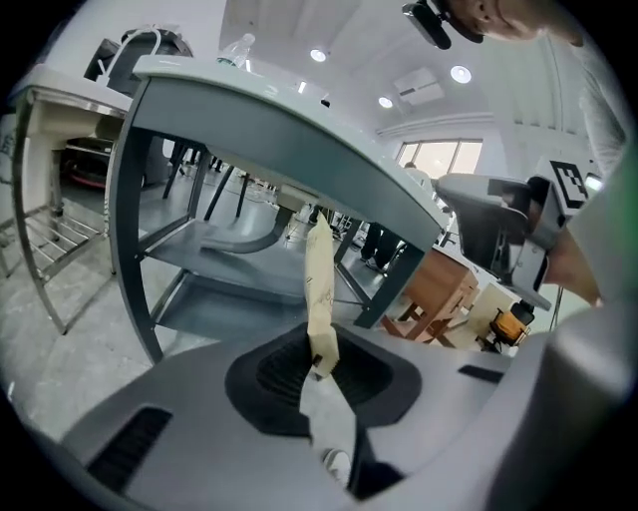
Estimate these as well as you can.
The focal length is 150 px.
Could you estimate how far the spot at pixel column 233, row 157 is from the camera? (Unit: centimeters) 17.1 centimeters.
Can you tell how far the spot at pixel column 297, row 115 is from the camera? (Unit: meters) 0.151 meters.
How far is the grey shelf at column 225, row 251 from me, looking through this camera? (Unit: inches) 14.5 inches.
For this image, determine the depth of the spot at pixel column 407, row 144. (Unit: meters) 4.730 meters.
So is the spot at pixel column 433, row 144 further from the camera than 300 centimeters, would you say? Yes.
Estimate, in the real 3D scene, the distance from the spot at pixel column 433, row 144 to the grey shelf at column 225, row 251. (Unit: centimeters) 672.1 centimeters.
